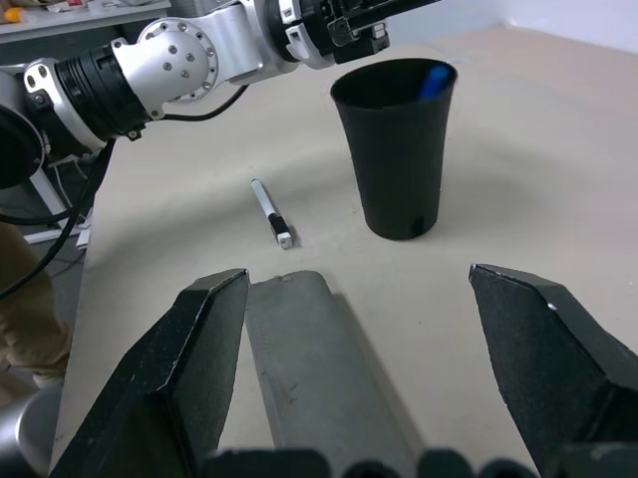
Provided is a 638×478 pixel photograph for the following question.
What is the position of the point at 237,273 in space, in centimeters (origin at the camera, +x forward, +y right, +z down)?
(9.9, -1.9, 0.9)

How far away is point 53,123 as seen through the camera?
0.828 feet

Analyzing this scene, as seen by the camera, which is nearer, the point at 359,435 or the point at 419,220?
the point at 359,435

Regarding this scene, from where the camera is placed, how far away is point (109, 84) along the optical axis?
0.25 meters

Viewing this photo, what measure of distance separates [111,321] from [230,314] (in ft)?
0.75

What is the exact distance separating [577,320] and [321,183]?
1.059 feet

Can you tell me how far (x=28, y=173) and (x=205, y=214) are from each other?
0.14m

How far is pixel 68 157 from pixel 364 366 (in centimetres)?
24.5

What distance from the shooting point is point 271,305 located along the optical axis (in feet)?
0.79

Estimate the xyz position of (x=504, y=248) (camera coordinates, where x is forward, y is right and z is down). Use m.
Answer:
(0.287, 0.140, 0.007)

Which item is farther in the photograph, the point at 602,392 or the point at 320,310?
the point at 320,310

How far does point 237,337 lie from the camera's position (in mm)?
95

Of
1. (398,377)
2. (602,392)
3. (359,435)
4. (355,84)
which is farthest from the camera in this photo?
(355,84)

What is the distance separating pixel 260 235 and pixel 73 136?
0.15m

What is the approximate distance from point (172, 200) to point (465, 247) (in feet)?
0.90

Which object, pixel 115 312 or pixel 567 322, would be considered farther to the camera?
pixel 115 312

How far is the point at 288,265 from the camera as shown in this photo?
29.9cm

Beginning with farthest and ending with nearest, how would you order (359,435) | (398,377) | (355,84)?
1. (355,84)
2. (398,377)
3. (359,435)

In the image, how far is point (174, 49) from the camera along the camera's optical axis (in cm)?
25.3

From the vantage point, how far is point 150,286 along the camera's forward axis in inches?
11.81

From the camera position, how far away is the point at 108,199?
1.336 ft

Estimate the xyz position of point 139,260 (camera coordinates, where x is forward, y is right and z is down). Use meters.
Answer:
(0.325, -0.144, 0.018)

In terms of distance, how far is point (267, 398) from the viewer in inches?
7.76
